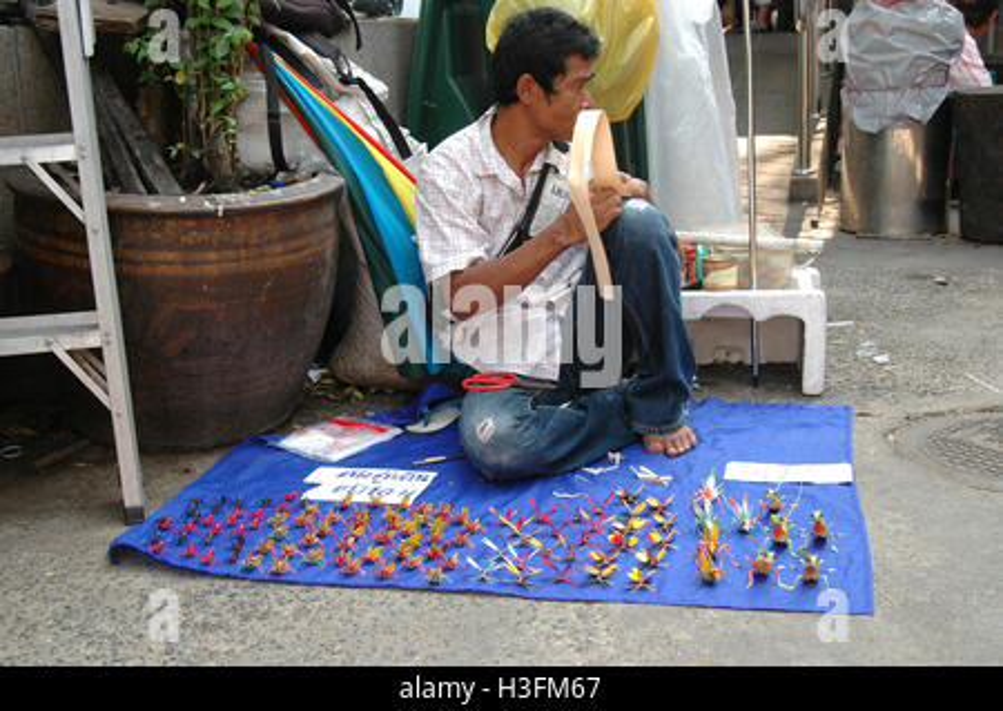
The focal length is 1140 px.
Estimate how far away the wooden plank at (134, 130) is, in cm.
309.4
